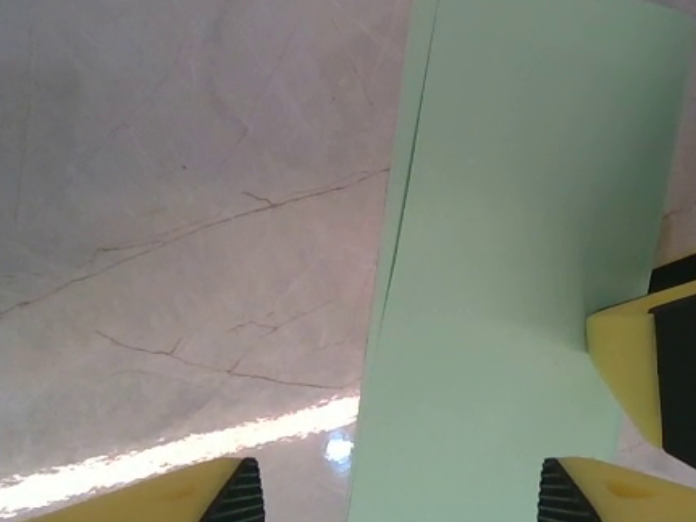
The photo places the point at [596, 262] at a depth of 8 in.
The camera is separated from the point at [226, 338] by 6 in.
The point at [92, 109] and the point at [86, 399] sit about 2 in from each other.
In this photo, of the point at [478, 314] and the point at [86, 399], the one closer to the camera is the point at [86, 399].
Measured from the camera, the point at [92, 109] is 5 in away.
